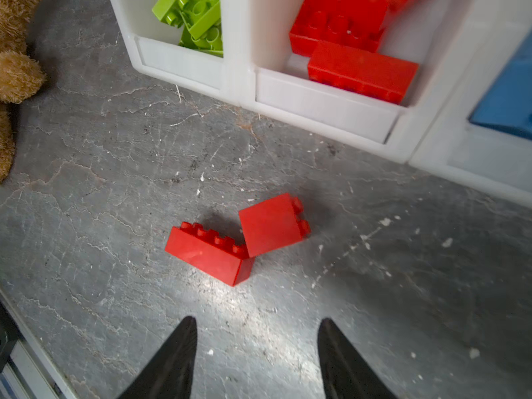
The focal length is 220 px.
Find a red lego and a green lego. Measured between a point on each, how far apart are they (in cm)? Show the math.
Red lego: pixel (210, 251), depth ≈ 16.1 cm
Green lego: pixel (202, 14), depth ≈ 17.5 cm
Offset across the image ≈ 17.0 cm
Depth offset = 17.5 − 16.1 = 1.4 cm
Distance = √(offset across the image² + depth offset²) = √(17.0² + 1.4²) = 17.1 cm
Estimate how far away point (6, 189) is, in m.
0.299
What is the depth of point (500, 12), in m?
0.083
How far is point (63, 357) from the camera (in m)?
0.234
